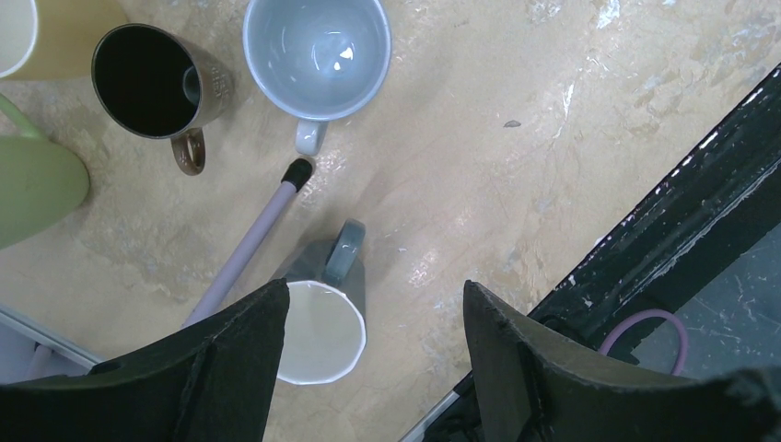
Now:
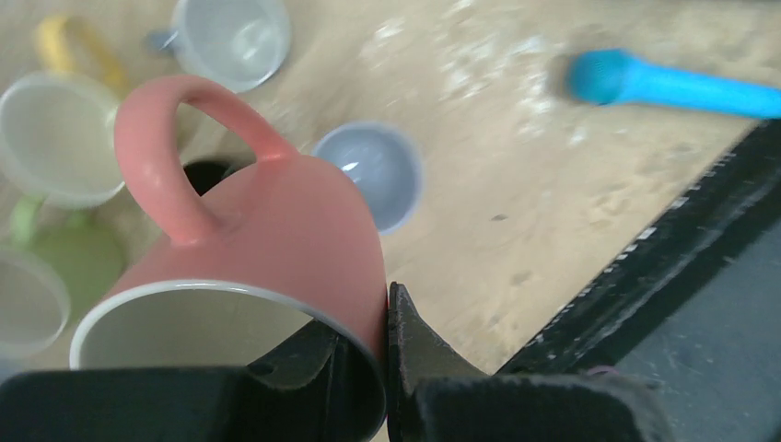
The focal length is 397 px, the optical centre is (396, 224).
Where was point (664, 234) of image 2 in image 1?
[733, 140]
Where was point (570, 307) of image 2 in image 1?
[609, 239]
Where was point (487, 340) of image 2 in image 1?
[507, 282]
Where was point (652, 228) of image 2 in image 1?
[716, 133]
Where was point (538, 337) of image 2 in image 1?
[570, 278]
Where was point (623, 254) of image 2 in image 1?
[677, 169]
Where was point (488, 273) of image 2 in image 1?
[503, 196]
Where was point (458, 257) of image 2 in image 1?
[464, 175]
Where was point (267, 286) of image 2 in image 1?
moved
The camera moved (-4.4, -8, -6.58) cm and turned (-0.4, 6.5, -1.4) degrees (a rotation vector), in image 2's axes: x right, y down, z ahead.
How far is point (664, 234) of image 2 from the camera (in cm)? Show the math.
Same point in image 1: (733, 140)
Lens distortion: small
Corrected for the turn = (733, 140) rotated by (0.4, -6.5, 1.4) degrees = (664, 151)
Parallax in y = 151 - 234 = -83 px
Pixels from centre = 151 - 224 = -73 px
Depth = (focal length * move down - pixels from centre * move ahead) / parallax = (397 * (-8) - (-73) * (-6.58)) / (-83) = (-3176 - 480.34) / (-83) = -3656.34 / (-83) = 44.1 cm
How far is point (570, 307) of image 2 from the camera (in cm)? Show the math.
Same point in image 1: (609, 239)
Lens distortion: small
Corrected for the turn = (609, 239) rotated by (0.4, -6.5, 1.4) degrees = (554, 240)
Parallax in y = 240 - 307 = -67 px
Pixels from centre = 240 - 224 = 16 px
Depth = (focal length * move down - pixels from centre * move ahead) / parallax = (397 * (-8) - 16 * (-6.58)) / (-67) = (-3176 - (-105.28)) / (-67) = -3070.72 / (-67) = 45.8 cm
